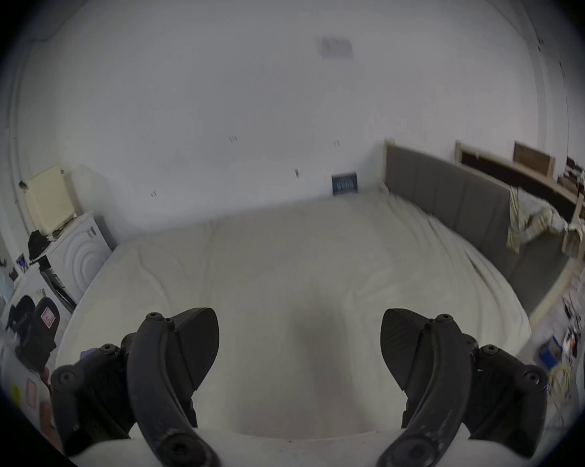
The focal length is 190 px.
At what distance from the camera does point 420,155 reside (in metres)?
0.739

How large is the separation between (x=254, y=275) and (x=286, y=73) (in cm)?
106.2

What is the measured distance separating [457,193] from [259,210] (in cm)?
103.9

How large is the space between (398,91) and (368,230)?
1.016 meters

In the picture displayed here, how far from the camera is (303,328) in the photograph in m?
0.478

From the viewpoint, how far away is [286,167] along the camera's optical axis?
3.664 ft

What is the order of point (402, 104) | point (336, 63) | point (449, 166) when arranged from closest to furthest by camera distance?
point (449, 166) → point (336, 63) → point (402, 104)

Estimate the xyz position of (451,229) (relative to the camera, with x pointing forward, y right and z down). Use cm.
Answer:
(61.5, 66.4, -0.9)

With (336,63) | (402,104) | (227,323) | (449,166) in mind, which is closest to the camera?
(227,323)

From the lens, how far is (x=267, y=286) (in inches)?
24.54

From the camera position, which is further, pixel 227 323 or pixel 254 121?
pixel 254 121

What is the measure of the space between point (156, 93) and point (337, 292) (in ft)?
4.625

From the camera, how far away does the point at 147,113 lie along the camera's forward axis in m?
0.792

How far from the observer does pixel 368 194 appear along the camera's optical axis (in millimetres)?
1112

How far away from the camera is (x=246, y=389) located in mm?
351

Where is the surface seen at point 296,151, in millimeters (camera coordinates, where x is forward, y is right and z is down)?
(1073, 19, -491)

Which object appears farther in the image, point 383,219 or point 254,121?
point 254,121

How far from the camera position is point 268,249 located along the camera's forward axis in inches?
31.45

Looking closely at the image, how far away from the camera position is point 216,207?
117.9cm

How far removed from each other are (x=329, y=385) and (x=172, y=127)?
1370 millimetres

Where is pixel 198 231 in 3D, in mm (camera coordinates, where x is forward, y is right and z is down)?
(1028, -548, -6)

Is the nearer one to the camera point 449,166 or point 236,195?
point 449,166

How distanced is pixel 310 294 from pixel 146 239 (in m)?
1.151
